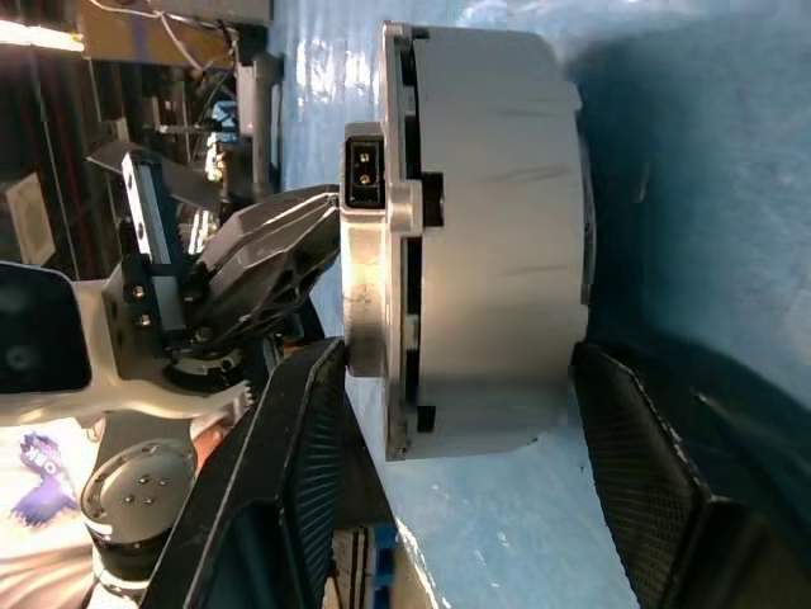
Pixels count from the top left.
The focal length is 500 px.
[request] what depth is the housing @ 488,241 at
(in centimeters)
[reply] 8.2 centimeters
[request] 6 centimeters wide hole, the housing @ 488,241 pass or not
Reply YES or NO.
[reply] YES
